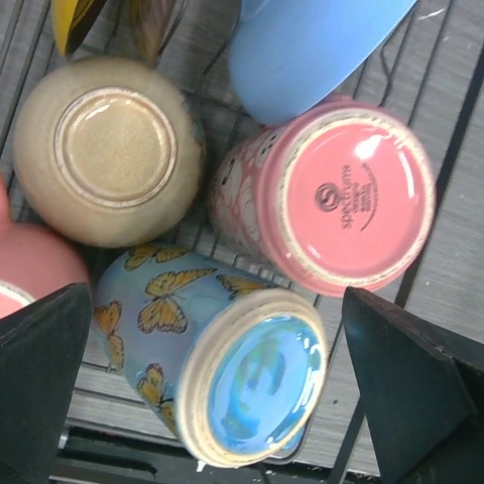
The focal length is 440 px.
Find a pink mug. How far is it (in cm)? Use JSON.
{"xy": [322, 207], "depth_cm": 18.4}
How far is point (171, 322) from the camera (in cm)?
18.7
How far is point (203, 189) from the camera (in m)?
0.309
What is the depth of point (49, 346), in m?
0.115
